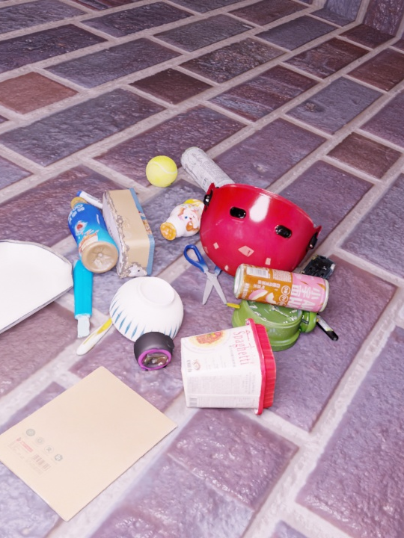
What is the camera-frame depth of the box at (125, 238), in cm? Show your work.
Opposite edges: (118, 189), (140, 276)
Physical span parallel to the image plane: about 15.9 cm
Apparent span = sqrt((140 - 118)^2 + (276 - 189)^2) = 90 px
Focal length: about 690 px
Distance from the camera = focal length * physical span / apparent span = 690 * 15.9 / 90 = 121.9 cm
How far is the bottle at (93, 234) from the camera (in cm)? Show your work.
Opposite edges: (75, 197), (106, 271)
Physical span parallel to the image plane: about 14.2 cm
Apparent span = sqrt((106 - 75)^2 + (271 - 197)^2) = 80 px
Distance from the camera = focal length * physical span / apparent span = 690 * 14.2 / 80 = 122.5 cm
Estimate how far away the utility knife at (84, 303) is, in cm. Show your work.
Opposite edges: (81, 260), (80, 338)
Physical span parallel to the image plane: about 12.5 cm
Apparent span = sqrt((81 - 80)^2 + (338 - 260)^2) = 78 px
Distance from the camera = focal length * physical span / apparent span = 690 * 12.5 / 78 = 110.6 cm
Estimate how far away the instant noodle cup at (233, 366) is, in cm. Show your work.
Opposite edges: (181, 369), (276, 369)
Physical span parallel to the image plane: about 13.7 cm
Apparent span = 276 - 181 = 95 px
Distance from the camera = focal length * physical span / apparent span = 690 * 13.7 / 95 = 99.5 cm
